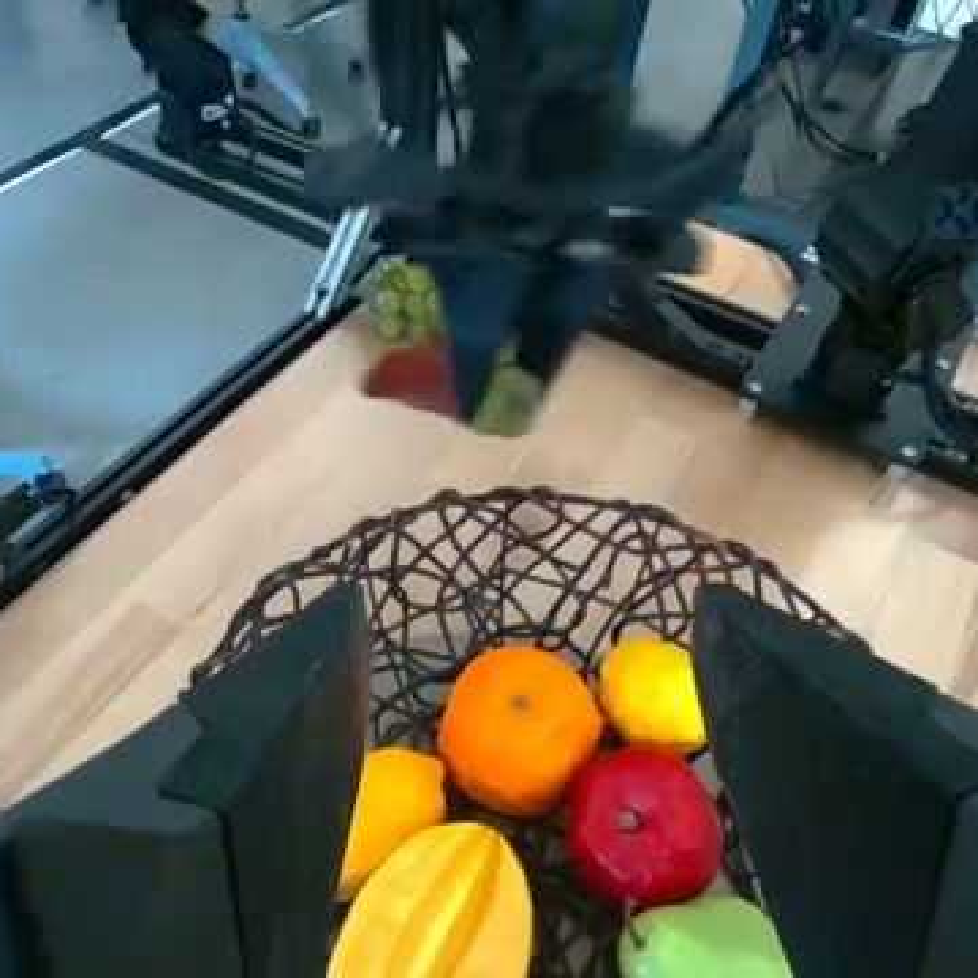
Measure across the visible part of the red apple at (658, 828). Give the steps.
True size ≈ 6.3 cm
Opposite edges: (569, 828), (721, 828)
Size in pixels = 721 - 569 = 152 px
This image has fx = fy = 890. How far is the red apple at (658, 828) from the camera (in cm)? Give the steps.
Depth = focal length × true size / size in pixels = 890 × 6.3 / 152 = 36.9 cm
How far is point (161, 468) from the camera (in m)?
0.582
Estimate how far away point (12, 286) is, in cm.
206.5
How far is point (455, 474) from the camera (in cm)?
58.5
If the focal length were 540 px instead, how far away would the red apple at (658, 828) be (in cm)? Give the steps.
Depth = focal length × true size / size in pixels = 540 × 6.3 / 152 = 22.4 cm
